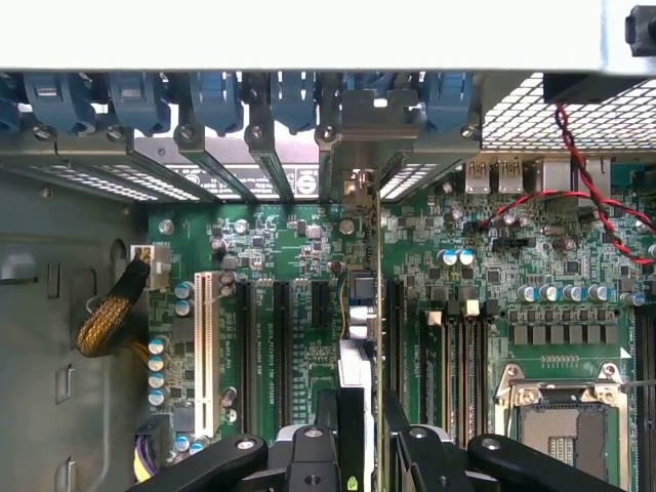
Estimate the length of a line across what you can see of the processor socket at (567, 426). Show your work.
Real span ≈ 7.6 cm
Opposite edges: (495, 427), (627, 426)
Span in the image = sqrt((627 - 495)^2 + (427 - 426)^2) = 132 px
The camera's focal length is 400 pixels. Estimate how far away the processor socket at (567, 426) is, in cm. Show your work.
Distance from the camera = focal length * real span / span in the image = 400 * 7.6 / 132 = 23.0 cm
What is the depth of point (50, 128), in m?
0.11
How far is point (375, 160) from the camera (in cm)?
13.1
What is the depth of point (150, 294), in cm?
22.2
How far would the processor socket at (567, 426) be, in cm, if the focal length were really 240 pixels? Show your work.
Distance from the camera = focal length * real span / span in the image = 240 * 7.6 / 132 = 13.8 cm
